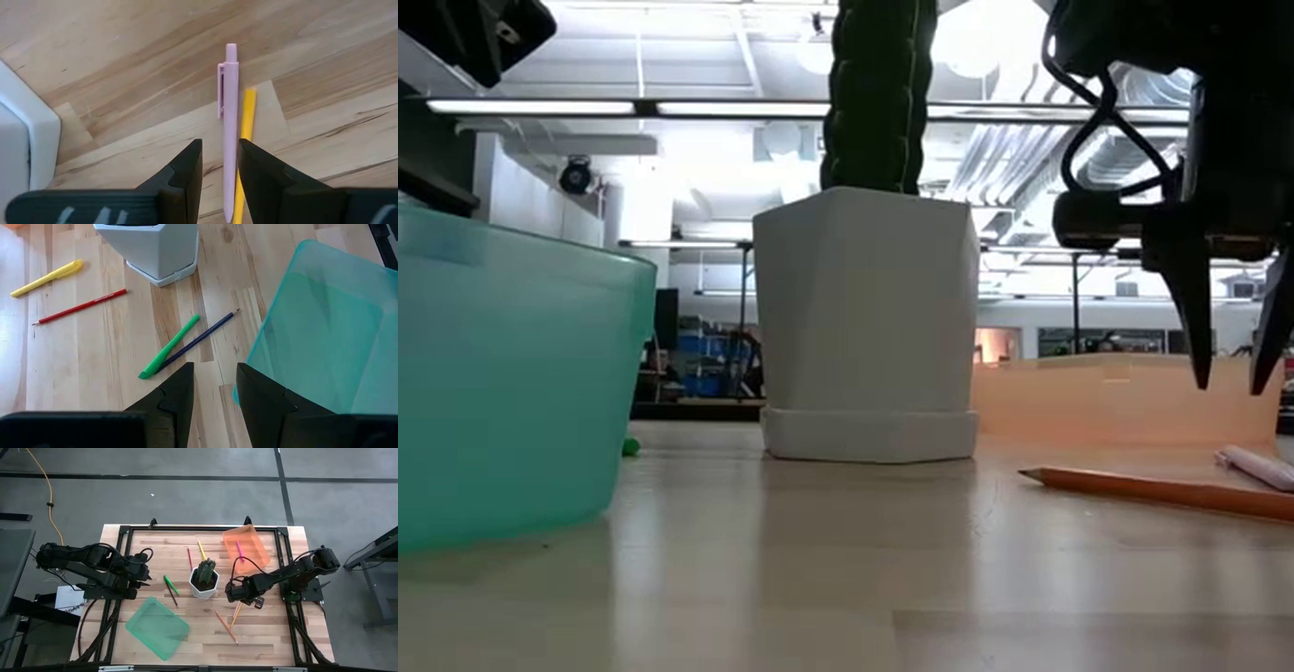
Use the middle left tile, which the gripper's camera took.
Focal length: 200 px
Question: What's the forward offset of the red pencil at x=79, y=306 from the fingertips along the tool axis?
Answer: 249 mm

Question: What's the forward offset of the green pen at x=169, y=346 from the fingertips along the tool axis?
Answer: 202 mm

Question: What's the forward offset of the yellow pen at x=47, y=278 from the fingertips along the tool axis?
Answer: 278 mm

